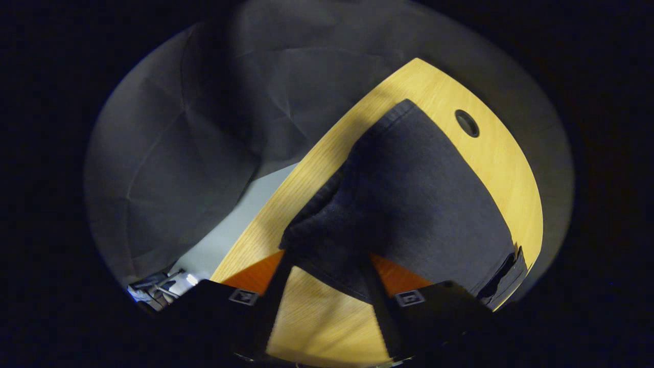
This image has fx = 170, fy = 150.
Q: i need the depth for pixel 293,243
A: Approximately 14.6 cm.
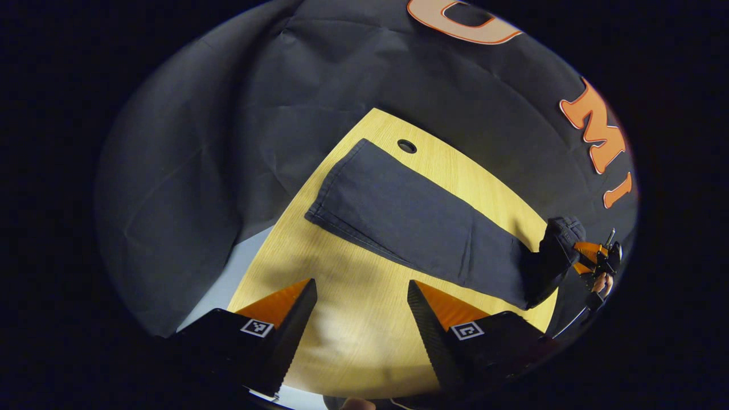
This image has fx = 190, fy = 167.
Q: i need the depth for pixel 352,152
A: Approximately 36.7 cm.
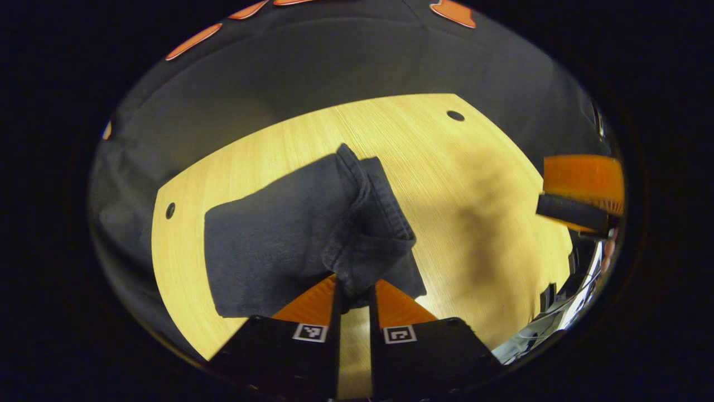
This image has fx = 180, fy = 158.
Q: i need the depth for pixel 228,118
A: Approximately 25.5 cm.
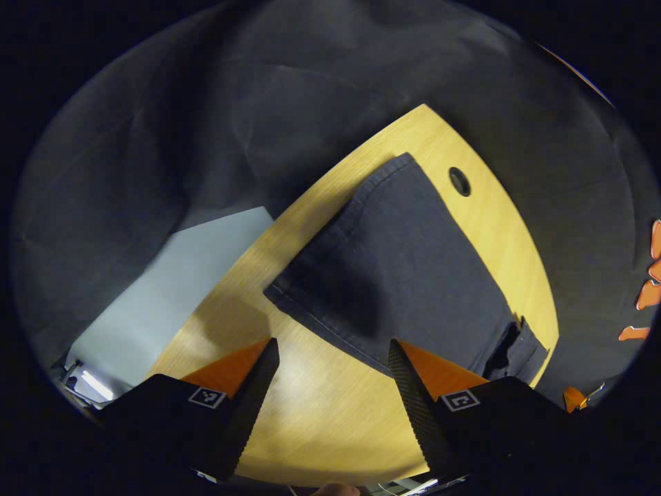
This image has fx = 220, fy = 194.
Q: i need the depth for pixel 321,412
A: Approximately 17.9 cm.
